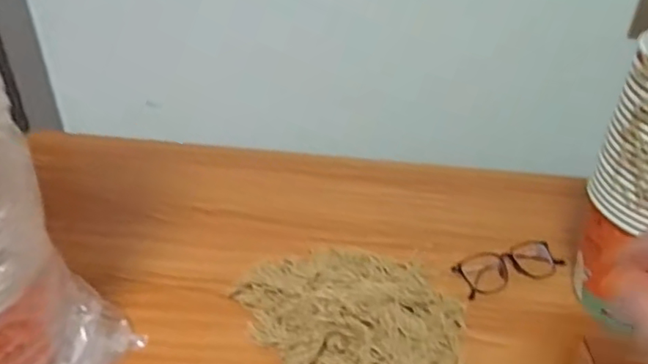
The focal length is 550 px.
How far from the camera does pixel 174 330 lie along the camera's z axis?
1.980ft

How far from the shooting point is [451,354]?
535 millimetres

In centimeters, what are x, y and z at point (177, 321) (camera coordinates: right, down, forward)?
(-15.9, 15.4, 61.8)

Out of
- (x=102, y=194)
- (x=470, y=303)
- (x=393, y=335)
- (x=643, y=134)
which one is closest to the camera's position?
(x=643, y=134)

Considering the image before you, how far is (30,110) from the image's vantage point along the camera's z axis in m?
1.109

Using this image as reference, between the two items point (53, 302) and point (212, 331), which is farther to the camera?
point (212, 331)

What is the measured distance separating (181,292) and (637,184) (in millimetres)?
499

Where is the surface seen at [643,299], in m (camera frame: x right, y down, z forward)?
(0.167, 0.062, 0.271)

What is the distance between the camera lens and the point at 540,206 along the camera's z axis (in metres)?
0.687

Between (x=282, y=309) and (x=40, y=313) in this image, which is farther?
(x=282, y=309)

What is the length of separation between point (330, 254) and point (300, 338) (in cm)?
14.9

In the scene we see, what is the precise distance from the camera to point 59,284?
49.9cm

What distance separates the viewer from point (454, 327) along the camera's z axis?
0.556 metres

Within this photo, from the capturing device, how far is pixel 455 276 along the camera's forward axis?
24.43 inches

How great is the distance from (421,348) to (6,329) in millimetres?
346

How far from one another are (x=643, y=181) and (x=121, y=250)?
581 mm

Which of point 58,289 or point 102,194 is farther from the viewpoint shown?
point 102,194

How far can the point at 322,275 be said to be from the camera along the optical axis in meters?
0.573

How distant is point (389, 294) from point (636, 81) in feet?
0.993

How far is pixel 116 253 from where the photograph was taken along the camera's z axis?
685mm

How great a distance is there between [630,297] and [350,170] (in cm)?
55.4

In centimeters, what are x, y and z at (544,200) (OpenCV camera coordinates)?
(28.6, 2.4, 68.8)

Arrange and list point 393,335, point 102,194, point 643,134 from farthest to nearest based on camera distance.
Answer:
point 102,194 > point 393,335 > point 643,134
